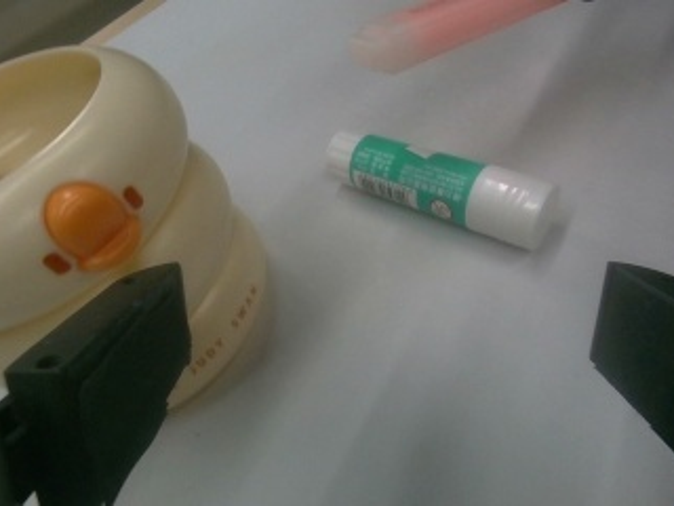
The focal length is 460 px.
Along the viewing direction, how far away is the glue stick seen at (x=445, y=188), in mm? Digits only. 173
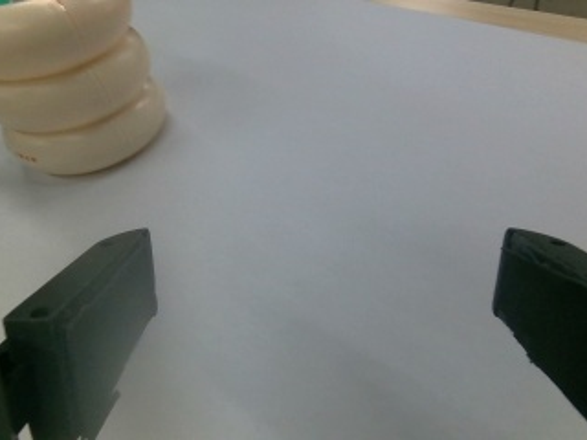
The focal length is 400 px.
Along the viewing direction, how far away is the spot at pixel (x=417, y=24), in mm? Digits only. 353
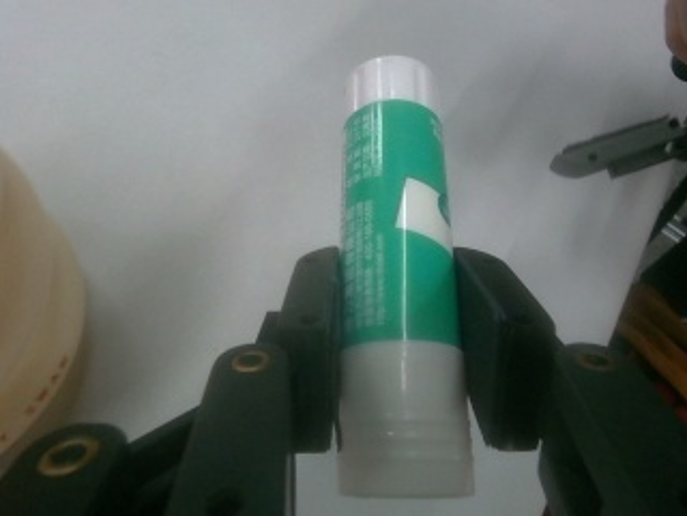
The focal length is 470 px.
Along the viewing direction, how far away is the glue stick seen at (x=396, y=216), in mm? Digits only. 88
